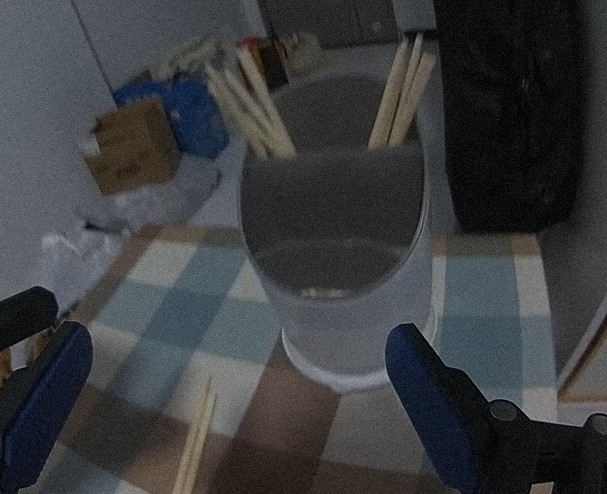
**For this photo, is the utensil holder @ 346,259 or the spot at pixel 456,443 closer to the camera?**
The spot at pixel 456,443.

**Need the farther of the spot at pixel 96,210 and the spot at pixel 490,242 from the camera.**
The spot at pixel 96,210.

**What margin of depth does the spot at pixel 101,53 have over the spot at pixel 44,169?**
About 16.7 cm.

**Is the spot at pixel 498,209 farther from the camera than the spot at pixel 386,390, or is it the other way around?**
The spot at pixel 498,209.

